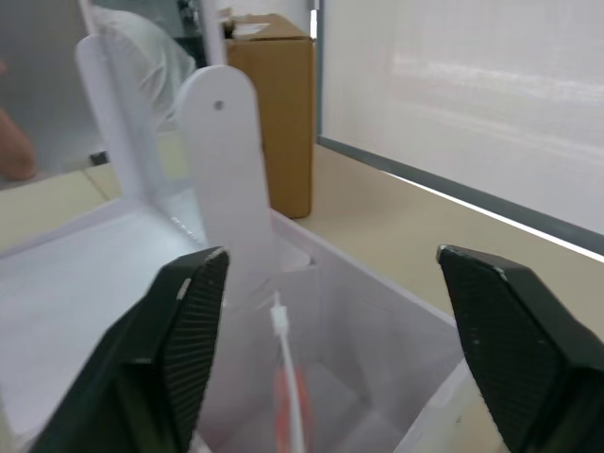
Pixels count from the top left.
In this picture, how far from the camera is pixel 155,312? (Unit: cm) Round it. Tell me briefly.
7 cm, roughly.
Which lies at the greater depth: pixel 194,266 or pixel 206,26? Tell me briefly.
It would be pixel 206,26.
pixel 223,210 further than 9 cm from cam
Return a boolean.
True
Tell me how far into the scene pixel 221,132 sits, measured from the camera. (Unit: cm) Round it. Tell me briefly.
Depth: 17 cm.
How far does the camera sit from pixel 290,41? (Unit: cm) Round it. Tell me briefly.
Depth: 39 cm.
What is the distance between the camera and pixel 216,154? (Unit: cm) Round it. Tell me briefly.
It's about 17 cm away.
